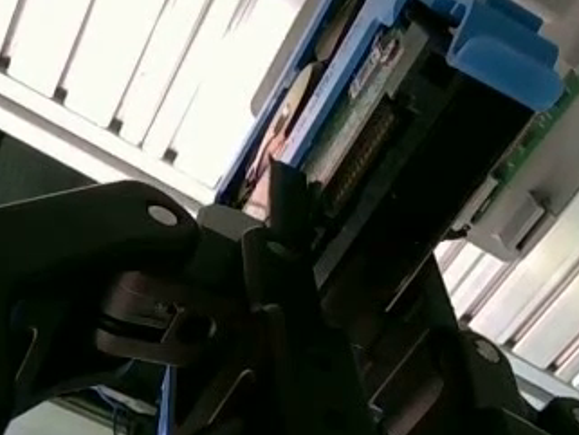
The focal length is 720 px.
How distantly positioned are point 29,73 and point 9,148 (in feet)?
3.189

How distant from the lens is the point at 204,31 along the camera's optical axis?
0.446 meters

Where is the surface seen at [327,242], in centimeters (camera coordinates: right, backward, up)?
(0.7, -13.8, -0.5)

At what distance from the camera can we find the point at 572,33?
1.383 ft

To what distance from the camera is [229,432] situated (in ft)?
0.277

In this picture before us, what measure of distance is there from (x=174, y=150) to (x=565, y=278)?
280mm

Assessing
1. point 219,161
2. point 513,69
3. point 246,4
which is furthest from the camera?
point 219,161

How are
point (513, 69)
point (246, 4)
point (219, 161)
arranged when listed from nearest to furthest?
point (513, 69) < point (246, 4) < point (219, 161)

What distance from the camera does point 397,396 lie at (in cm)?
13.0

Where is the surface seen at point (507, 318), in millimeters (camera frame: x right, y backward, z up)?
(156, -506, -73)

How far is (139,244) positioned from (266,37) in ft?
1.169

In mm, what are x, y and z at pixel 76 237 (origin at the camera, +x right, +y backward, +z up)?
(-30, -101, -3)

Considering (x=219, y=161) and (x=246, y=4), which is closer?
(x=246, y=4)

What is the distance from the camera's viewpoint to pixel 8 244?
0.093 meters

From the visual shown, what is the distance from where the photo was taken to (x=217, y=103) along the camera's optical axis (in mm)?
463

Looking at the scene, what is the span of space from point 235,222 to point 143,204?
2.6 cm

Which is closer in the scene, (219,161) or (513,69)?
(513,69)

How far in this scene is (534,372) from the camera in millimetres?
522

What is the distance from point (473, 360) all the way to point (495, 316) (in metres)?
0.407

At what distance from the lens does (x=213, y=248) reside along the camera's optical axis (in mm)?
124

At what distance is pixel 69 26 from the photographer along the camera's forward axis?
0.451 m

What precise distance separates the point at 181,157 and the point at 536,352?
11.41 inches
